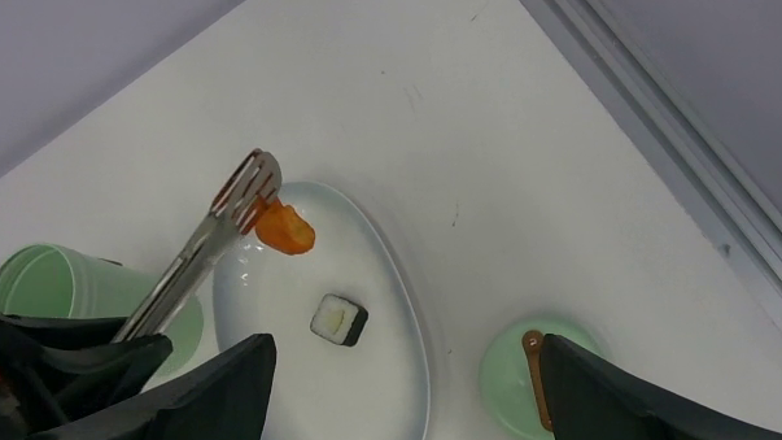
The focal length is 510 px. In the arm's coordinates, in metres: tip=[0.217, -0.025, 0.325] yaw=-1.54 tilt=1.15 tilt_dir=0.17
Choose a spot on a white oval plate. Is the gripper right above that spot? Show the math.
White oval plate: pixel (344, 431)
Spot straight below the gripper: (511, 390)
Offset right in the image: about -0.155 m
Offset up in the image: about -0.034 m
Image right, in the arm's axes = (cos(yaw), sin(yaw)) = (cos(-1.54), sin(-1.54)) = (0.031, -1.000)
Image up, in the arm's axes = (-sin(yaw), cos(yaw)) = (1.000, 0.031)
Move = offset right * image right + offset up * image up = -0.155 * (0.031, -1.000) + (-0.034) * (1.000, 0.031) = (-0.039, 0.154) m
Target = tip + move = (0.217, -0.025) + (-0.039, 0.154) = (0.178, 0.129) m
Length of the move = sqrt((-0.039)^2 + 0.154^2) = 0.159 m
Lined up (within 0.02 m)? 0.159 >= 0.02, so no
